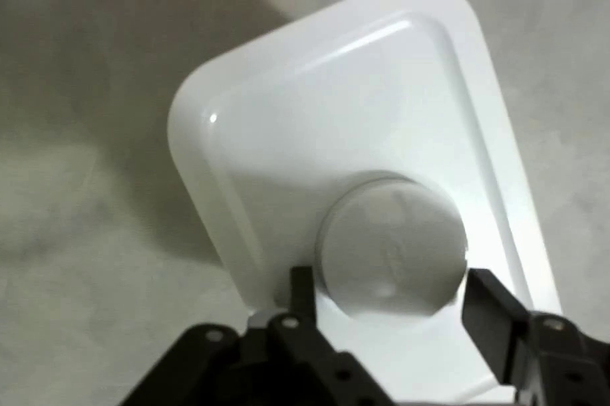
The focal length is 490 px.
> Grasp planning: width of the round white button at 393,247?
To grasp the round white button at 393,247, the gripper must open about 49 millimeters.
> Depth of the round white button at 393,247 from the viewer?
The estimated depth of the round white button at 393,247 from the camera is 159 millimeters.
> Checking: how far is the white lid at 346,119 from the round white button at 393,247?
The straight-line distance between the white lid at 346,119 and the round white button at 393,247 is 44 millimeters.
